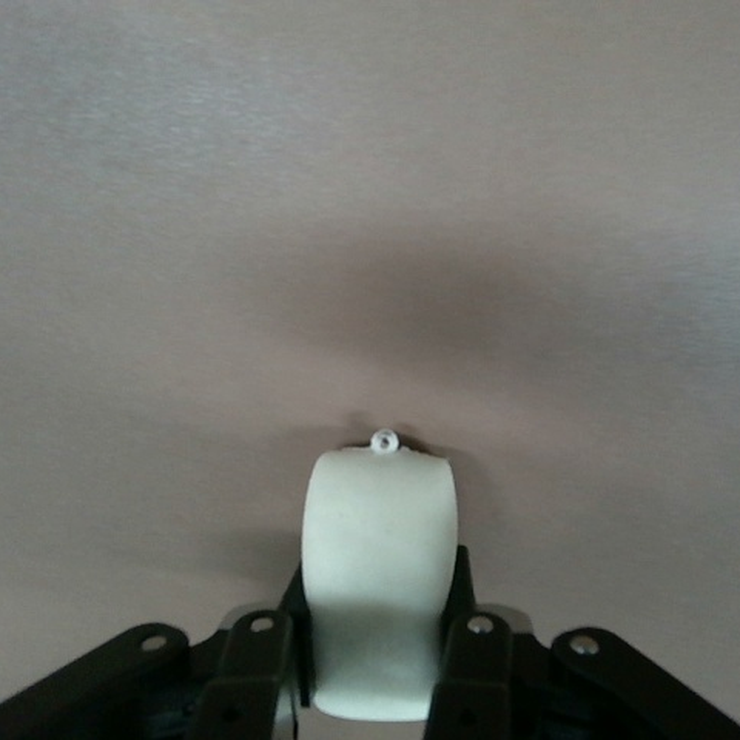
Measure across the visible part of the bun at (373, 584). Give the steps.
True size ≈ 3.2 cm
Edge pixels: (302, 584), (450, 584)
Size in the image = 450 - 302 = 148 px
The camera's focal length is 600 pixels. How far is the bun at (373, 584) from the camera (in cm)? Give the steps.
Depth = focal length · true size / size in the image = 600 · 3.2 / 148 = 13.0 cm
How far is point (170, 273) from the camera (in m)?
0.142
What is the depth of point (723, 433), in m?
0.155
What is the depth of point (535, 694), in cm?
10.6
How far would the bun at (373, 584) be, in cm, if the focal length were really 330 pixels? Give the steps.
Depth = focal length · true size / size in the image = 330 · 3.2 / 148 = 7.1 cm
